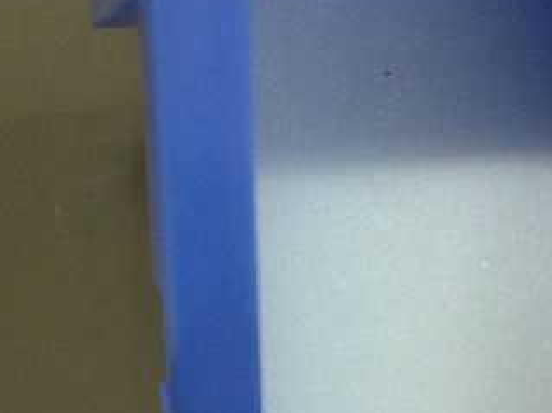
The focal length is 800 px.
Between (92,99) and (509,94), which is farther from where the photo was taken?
(92,99)

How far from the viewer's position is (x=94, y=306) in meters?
0.326

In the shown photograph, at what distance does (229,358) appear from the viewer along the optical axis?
102 mm

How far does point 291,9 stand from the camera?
0.743ft

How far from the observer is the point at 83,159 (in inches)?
12.37

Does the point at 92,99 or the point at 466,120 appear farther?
the point at 92,99

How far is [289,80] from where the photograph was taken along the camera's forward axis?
0.230 m

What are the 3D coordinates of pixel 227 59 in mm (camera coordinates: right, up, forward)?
(-6, 18, 96)

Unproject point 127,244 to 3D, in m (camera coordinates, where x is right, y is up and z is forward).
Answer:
(-0.061, -0.016, 0.324)

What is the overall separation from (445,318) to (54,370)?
16.6cm

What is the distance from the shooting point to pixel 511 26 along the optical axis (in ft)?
0.790

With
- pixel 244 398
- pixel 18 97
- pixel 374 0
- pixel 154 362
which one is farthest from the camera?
pixel 154 362

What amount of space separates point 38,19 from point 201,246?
0.759 feet

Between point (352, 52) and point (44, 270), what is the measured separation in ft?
0.525

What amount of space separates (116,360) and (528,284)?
0.550ft

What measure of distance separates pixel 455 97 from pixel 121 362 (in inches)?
6.98

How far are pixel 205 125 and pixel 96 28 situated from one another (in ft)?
0.742

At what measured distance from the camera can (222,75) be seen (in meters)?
0.096

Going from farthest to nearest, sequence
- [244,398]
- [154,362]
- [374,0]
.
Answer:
[154,362] > [374,0] > [244,398]

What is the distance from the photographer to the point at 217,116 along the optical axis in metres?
0.097

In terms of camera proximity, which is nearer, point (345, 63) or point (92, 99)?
point (345, 63)

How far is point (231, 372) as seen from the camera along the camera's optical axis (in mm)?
103

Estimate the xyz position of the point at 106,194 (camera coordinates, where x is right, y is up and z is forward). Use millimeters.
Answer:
(-68, 5, 319)
